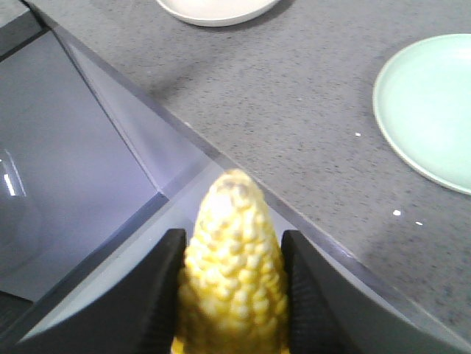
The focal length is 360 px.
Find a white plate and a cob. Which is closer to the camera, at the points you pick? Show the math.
White plate: pixel (200, 12), depth ≈ 48.8 cm
Cob: pixel (232, 299), depth ≈ 9.0 cm
Depths: 9.0 < 48.8
Closer: cob
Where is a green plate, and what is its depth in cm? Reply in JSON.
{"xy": [422, 86], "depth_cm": 38.6}
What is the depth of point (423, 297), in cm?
29.2
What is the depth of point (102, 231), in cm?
111.1
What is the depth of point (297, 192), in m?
0.349
